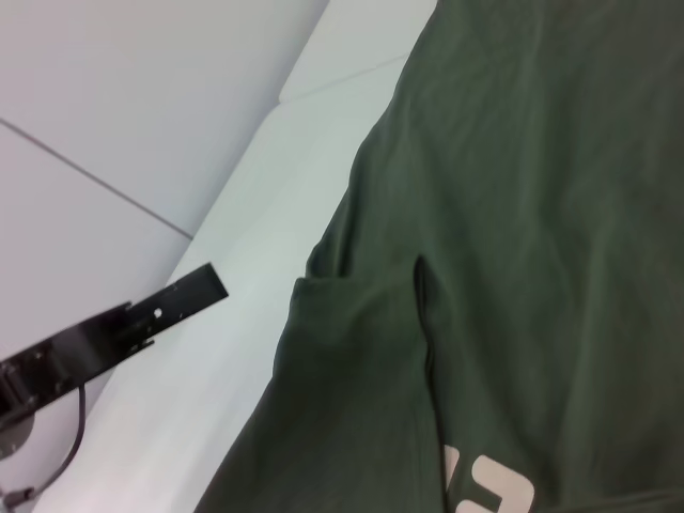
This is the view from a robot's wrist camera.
the spot at column 57, row 414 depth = 77 centimetres
depth of the spot at column 63, row 369 = 28 centimetres
the spot at column 494, row 268 depth from viewpoint = 34 centimetres
depth order the spot at column 174, row 118 vs the spot at column 308, row 297 - farther = the spot at column 174, row 118
the spot at column 75, row 483-the spot at column 523, row 281 closer to camera = the spot at column 523, row 281
